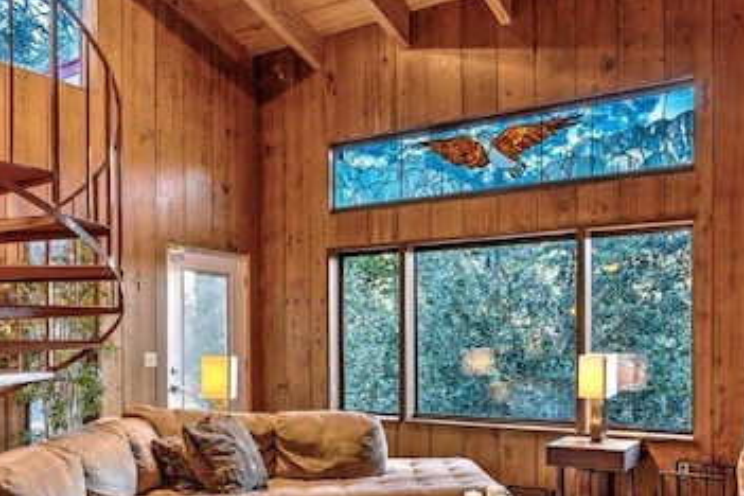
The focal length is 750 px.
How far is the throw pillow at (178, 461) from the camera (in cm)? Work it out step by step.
Endpoints: (169, 437), (183, 491)
Actual size: about 28.1 cm
Size in the image = sqrt((183 - 169)^2 + (491 - 437)^2) = 56 px
Depth = focal length * actual size / size in the image = 750 * 28.1 / 56 = 376.3 cm
